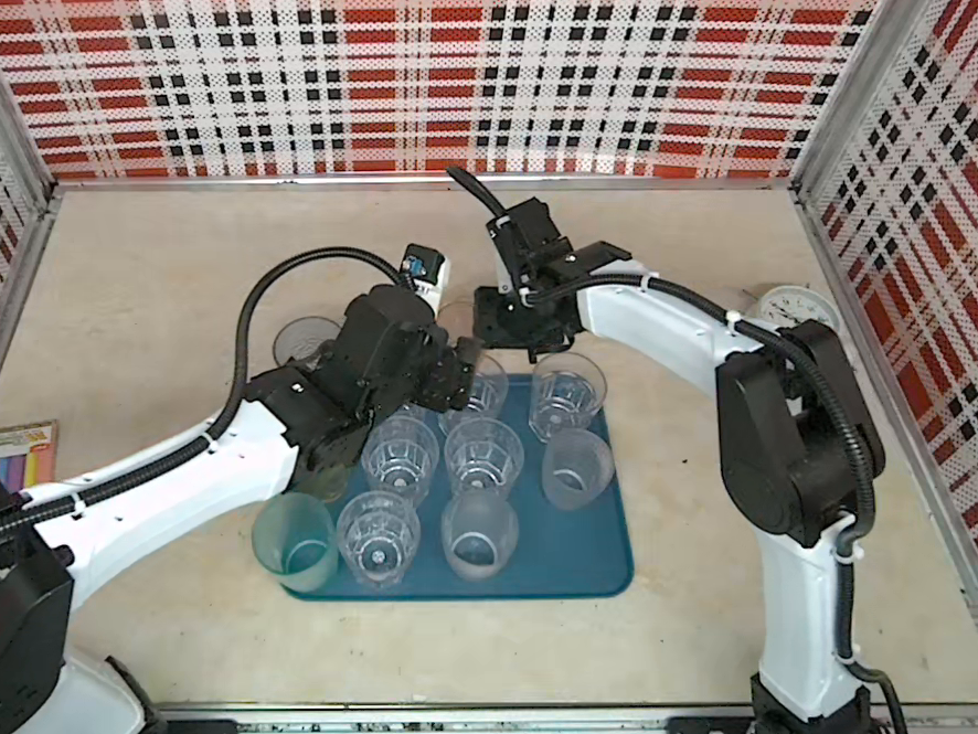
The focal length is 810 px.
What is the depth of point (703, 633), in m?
0.832
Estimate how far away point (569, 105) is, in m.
1.200
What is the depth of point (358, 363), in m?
0.616
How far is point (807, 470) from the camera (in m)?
0.539
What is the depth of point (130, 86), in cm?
114.6
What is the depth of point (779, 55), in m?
1.106
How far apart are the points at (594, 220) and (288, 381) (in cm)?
70.1
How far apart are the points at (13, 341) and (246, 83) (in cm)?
47.0
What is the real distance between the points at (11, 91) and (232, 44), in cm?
32.4
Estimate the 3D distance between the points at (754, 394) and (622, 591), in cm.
39.9
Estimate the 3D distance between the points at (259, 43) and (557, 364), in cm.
57.9
